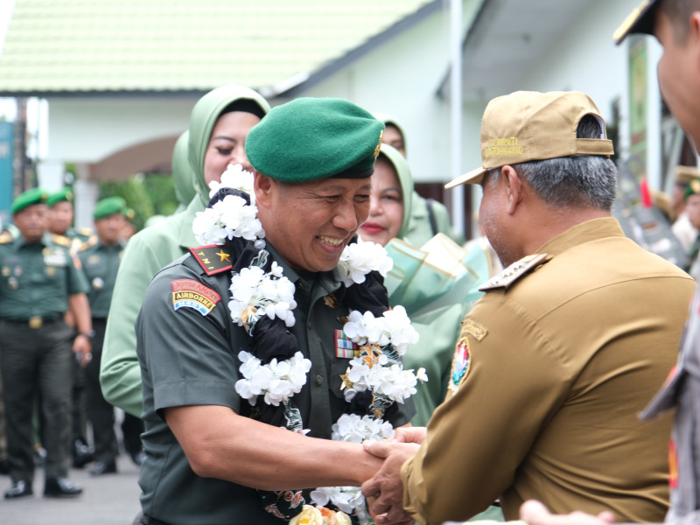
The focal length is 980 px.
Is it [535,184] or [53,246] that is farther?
[53,246]

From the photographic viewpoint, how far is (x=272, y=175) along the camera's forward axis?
102 inches

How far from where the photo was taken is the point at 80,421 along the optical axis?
10.8 metres

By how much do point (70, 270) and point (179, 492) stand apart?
23.8 ft

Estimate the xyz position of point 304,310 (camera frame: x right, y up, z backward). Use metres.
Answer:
(-0.13, -0.13, -2.77)

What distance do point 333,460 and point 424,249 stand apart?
155 centimetres

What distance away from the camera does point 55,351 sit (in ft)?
29.3

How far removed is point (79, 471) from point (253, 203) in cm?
823

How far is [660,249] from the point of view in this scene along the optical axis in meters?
6.45

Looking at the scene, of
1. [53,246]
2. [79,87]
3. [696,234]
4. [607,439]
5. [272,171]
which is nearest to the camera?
[607,439]

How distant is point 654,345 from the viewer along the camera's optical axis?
2.09 meters

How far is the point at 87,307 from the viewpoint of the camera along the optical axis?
9.70m

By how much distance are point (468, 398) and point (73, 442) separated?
368 inches

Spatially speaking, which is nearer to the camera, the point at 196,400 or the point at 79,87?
the point at 196,400

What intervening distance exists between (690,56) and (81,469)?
9.84m

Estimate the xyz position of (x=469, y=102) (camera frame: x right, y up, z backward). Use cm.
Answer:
(243, 325, -1984)

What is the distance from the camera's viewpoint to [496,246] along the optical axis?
247 centimetres

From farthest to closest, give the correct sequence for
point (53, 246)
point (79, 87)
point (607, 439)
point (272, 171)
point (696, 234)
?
point (79, 87) > point (53, 246) > point (696, 234) > point (272, 171) > point (607, 439)

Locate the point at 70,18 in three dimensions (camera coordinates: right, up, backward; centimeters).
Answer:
(-513, 448, -1804)

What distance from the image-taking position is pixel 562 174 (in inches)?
91.1

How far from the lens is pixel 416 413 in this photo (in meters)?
3.31

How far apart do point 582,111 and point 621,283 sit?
0.46 metres

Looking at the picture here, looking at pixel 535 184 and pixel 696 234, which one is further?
pixel 696 234
